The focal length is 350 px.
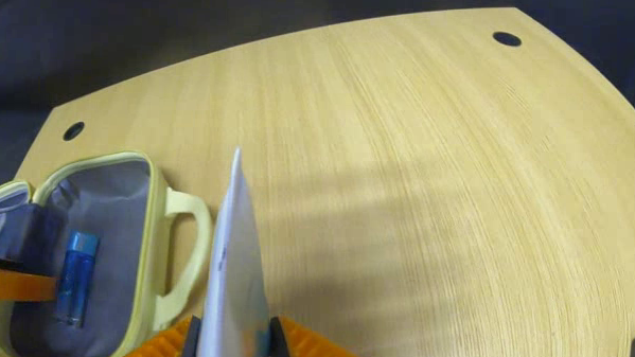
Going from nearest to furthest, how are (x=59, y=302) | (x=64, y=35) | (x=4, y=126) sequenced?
(x=59, y=302) → (x=64, y=35) → (x=4, y=126)

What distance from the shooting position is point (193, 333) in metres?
0.118

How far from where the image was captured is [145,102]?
0.578 meters

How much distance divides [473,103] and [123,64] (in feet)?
2.112

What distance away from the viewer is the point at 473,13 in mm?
592

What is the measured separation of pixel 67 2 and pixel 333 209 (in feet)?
1.935

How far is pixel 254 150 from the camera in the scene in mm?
449

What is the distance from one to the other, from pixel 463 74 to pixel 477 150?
0.171m

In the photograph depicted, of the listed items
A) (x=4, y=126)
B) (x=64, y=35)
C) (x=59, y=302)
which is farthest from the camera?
(x=4, y=126)

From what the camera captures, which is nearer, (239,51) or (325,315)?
(325,315)

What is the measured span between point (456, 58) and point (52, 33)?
0.736 meters

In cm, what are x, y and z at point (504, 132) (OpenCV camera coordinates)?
(25.3, -6.5, 40.5)

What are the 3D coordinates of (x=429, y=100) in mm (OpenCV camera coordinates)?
(165, -122, 460)

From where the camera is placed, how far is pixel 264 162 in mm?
434

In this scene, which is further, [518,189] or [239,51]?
[239,51]

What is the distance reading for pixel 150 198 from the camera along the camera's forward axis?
319mm

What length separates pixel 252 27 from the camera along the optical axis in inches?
22.59

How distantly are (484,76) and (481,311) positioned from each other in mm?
386

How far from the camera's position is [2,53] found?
44.0cm

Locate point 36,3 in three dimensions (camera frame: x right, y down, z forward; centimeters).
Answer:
(-47.1, -37.1, 38.0)

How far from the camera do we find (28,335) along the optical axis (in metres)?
0.255

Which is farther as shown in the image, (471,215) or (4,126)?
(4,126)

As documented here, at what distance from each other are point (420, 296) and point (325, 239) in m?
0.118
